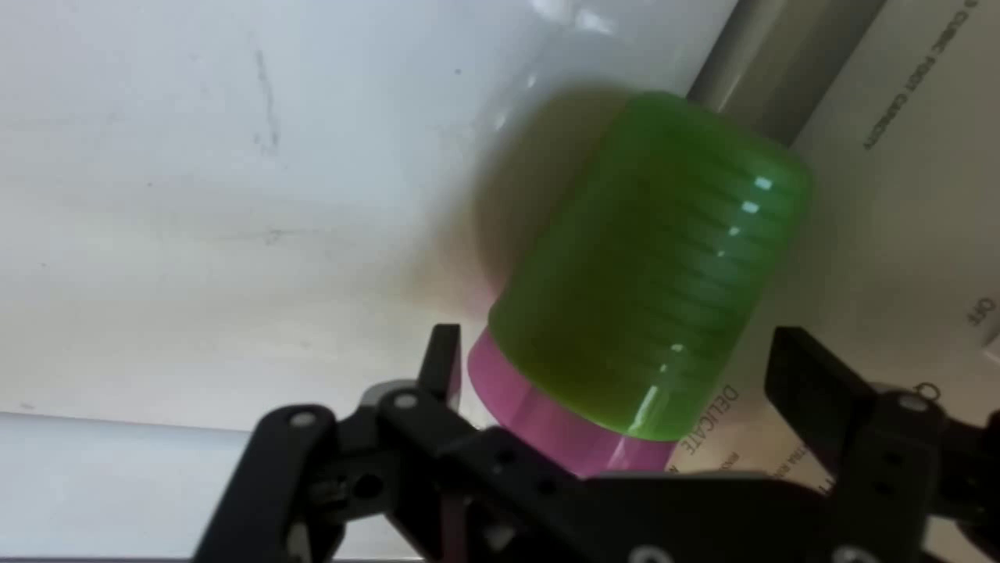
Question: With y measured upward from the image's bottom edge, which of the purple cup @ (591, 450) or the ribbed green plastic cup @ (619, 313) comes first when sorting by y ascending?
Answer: The purple cup.

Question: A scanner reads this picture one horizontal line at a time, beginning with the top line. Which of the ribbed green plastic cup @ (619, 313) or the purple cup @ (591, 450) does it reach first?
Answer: The ribbed green plastic cup.

